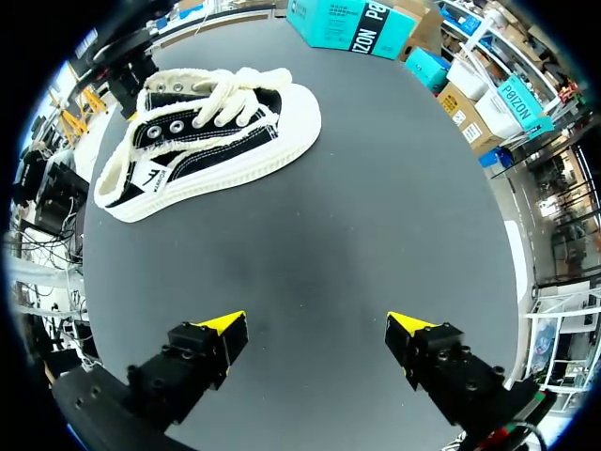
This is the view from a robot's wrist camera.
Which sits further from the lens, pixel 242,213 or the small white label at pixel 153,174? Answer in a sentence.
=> Out of the small white label at pixel 153,174 and pixel 242,213, the one further from the camera is pixel 242,213.
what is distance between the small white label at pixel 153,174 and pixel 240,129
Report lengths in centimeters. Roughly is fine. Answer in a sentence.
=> The estimated distance from pixel 240,129 to the small white label at pixel 153,174 is 8 centimeters.
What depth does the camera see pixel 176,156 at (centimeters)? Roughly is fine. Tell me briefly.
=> Pixel 176,156 appears at a camera distance of 12 centimeters.
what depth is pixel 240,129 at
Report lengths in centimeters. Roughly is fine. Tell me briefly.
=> Pixel 240,129 appears at a camera distance of 13 centimeters.
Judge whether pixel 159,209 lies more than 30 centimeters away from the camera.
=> no
